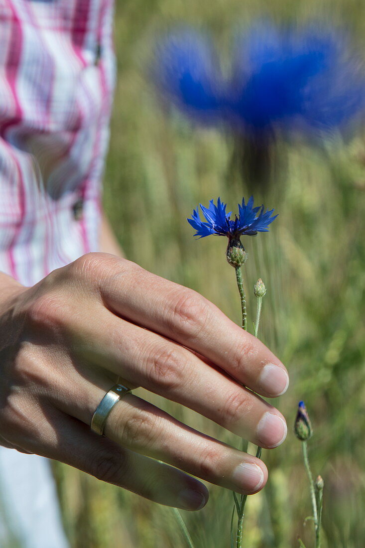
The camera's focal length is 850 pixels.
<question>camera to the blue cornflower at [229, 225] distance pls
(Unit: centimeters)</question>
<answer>I'd say 33.4 cm.</answer>
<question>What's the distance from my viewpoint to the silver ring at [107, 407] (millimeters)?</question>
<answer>Close to 360 mm.</answer>
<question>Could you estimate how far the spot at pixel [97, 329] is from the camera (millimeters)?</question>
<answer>That's 358 mm.</answer>
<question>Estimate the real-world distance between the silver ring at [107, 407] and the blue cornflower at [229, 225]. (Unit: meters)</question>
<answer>That's roughly 0.094 m.</answer>
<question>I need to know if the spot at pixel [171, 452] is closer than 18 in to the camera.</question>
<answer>yep</answer>
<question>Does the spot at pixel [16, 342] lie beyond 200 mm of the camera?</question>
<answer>yep</answer>
